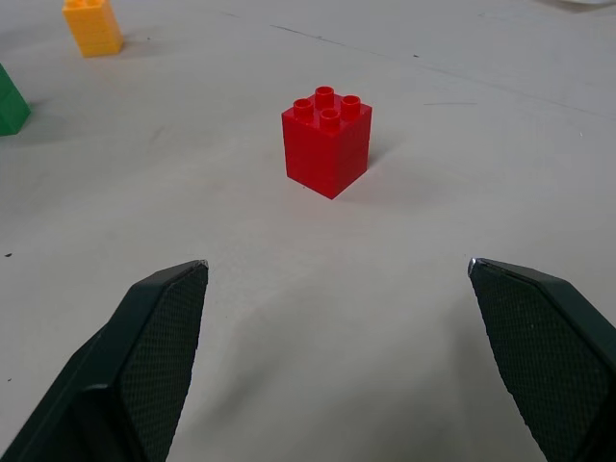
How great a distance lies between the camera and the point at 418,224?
0.165 m

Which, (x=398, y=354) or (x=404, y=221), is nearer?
(x=398, y=354)

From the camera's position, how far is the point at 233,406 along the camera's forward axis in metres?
0.111

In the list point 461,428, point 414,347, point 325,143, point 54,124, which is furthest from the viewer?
point 54,124

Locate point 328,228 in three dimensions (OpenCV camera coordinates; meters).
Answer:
(0.011, -0.001, 0.166)

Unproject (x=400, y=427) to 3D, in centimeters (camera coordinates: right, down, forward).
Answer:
(2.6, 5.2, 9.9)

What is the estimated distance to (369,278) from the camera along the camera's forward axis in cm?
14.5

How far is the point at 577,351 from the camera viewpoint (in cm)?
6.3

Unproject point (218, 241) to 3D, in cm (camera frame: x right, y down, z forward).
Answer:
(-3.6, 0.5, 16.3)

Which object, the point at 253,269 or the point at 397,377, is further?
the point at 253,269

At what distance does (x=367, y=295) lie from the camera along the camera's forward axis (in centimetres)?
13.9

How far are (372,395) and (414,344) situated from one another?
0.073 feet

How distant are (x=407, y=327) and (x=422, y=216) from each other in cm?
6.0

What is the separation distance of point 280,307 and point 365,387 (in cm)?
4.1

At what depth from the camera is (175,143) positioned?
0.219m

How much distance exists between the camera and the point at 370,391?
111 mm

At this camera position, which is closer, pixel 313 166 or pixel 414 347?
pixel 414 347

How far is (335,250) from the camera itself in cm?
15.7

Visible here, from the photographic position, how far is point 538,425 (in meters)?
0.073

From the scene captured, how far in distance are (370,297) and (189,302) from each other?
7.2 cm

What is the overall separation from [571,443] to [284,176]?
0.507 ft

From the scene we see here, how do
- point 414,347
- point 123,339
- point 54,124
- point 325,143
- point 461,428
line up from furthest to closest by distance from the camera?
point 54,124 → point 325,143 → point 414,347 → point 461,428 → point 123,339

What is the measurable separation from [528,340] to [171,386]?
0.236 ft
